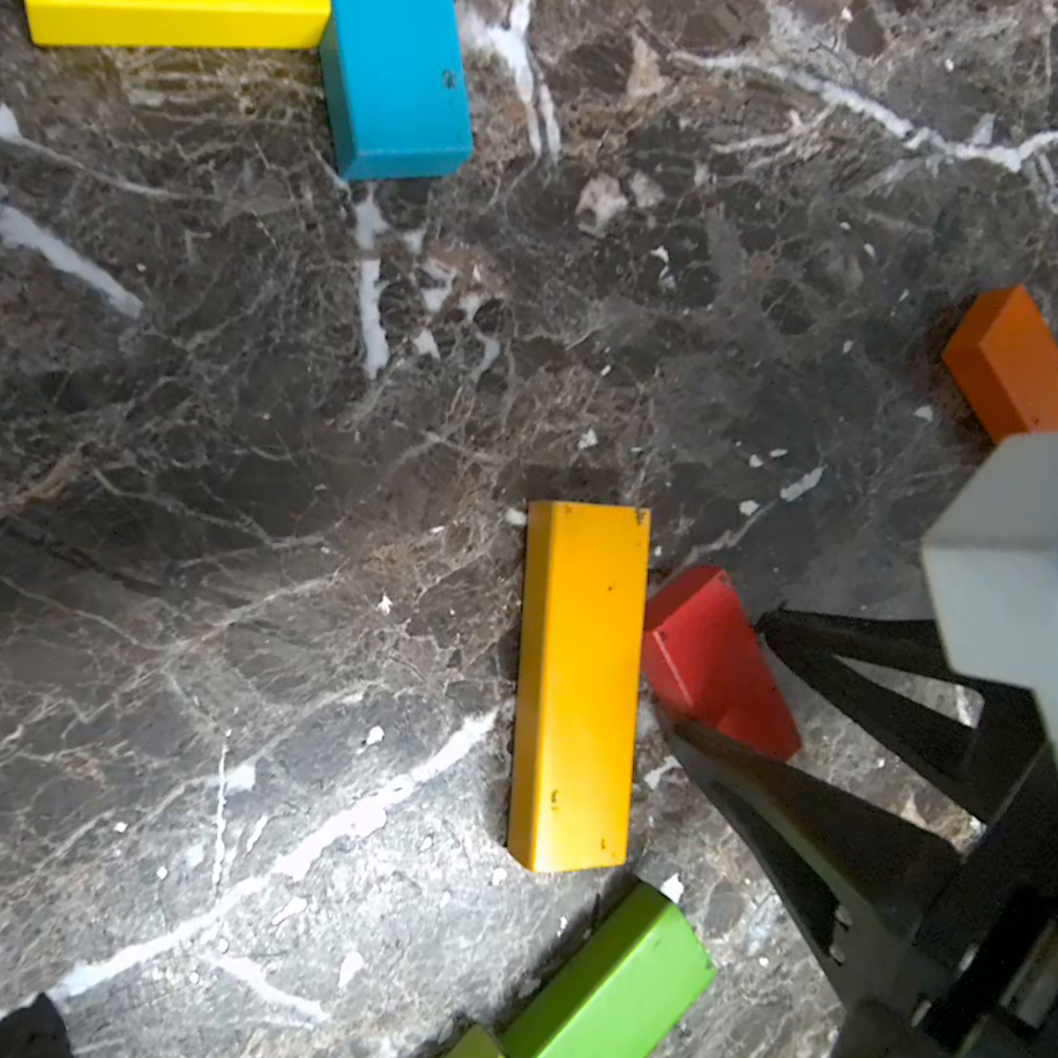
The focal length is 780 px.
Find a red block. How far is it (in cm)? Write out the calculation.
Location: (699, 645)
Endpoints: (656, 703), (764, 653)
Apparent size = sqrt((764 - 656)^2 + (703 - 653)^2) = 119 px
Actual size: about 3.4 cm
Depth = focal length * actual size / apparent size = 780 * 3.4 / 119 = 22.3 cm
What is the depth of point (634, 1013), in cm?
21.7
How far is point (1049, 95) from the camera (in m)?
0.27
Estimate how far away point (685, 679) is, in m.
0.21
